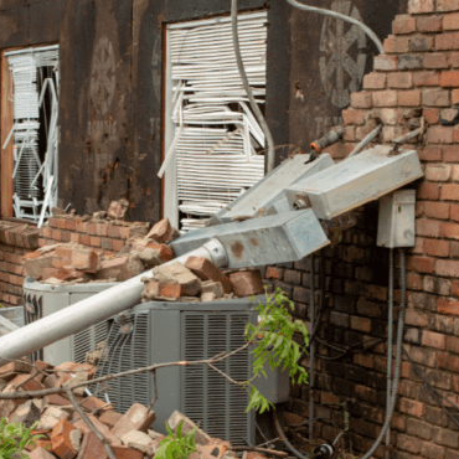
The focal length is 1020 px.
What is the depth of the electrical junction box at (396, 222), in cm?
526.6
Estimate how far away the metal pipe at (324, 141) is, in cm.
565.2
